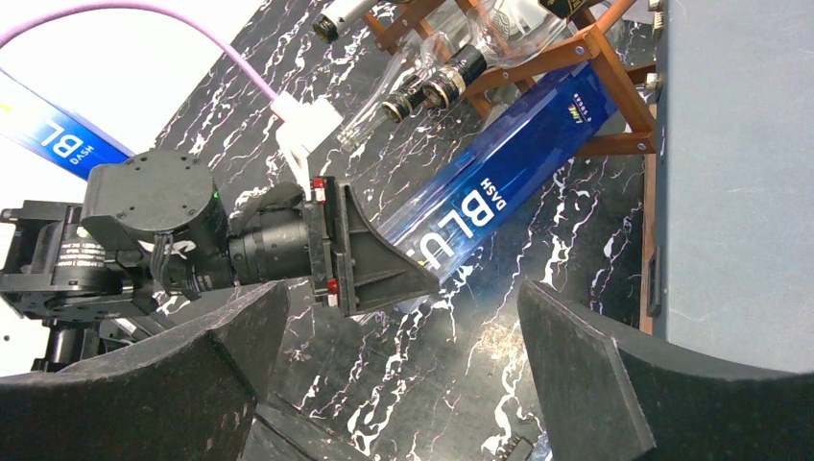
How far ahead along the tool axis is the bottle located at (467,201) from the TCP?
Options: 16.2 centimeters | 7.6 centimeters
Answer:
16.2 centimeters
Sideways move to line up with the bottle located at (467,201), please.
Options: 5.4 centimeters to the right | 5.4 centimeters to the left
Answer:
5.4 centimeters to the right
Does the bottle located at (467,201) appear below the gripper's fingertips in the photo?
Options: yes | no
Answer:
no
